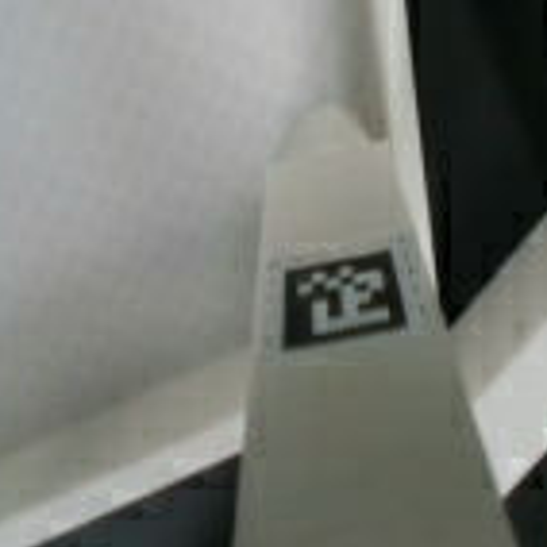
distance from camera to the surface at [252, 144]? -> 16.0cm
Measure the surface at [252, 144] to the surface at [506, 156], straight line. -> 7.8cm
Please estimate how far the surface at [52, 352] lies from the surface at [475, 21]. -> 13.1cm
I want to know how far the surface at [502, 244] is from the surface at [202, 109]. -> 9.5cm
